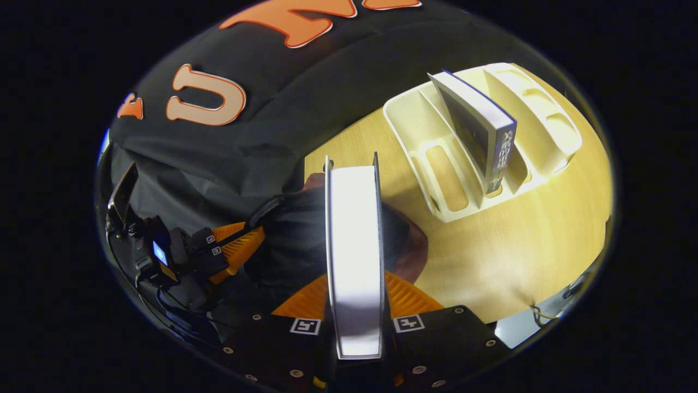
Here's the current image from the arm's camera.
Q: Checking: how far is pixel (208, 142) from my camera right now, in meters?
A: 0.455 meters
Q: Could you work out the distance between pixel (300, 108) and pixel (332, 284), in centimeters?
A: 52.5 centimeters
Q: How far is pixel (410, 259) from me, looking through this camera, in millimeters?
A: 324 millimeters
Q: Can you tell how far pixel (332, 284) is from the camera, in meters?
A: 0.107 meters
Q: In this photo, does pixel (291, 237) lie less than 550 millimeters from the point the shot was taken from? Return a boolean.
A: true
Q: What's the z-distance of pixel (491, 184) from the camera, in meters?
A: 0.230 meters
